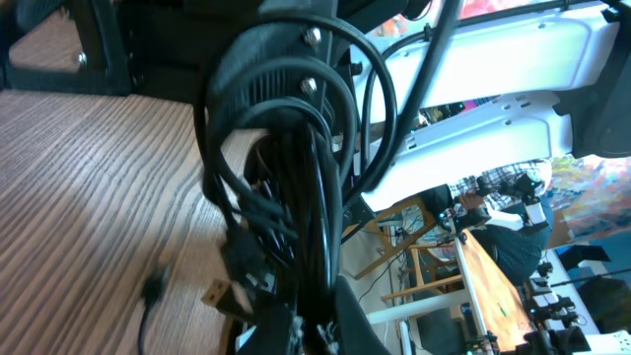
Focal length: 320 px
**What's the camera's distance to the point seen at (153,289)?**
294 mm

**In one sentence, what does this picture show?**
It shows a close, tilted view of black cables and robot parts beside a wood-grained surface, with a cluttered workspace in the background.

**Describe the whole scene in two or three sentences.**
The view is tilted and shows black cables looping in front of black mechanical parts, with a wood-grained surface on the left. White and black robot arm parts stretch across the upper right. In the background there are wooden and white furniture frames, more robotic equipment, and what looks like a person in a checked top.

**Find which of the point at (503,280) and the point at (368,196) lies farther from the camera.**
the point at (503,280)

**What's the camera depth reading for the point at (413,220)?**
2255 mm

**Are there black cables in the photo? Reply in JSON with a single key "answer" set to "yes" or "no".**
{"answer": "yes"}

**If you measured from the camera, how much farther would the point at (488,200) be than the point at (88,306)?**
1174 mm

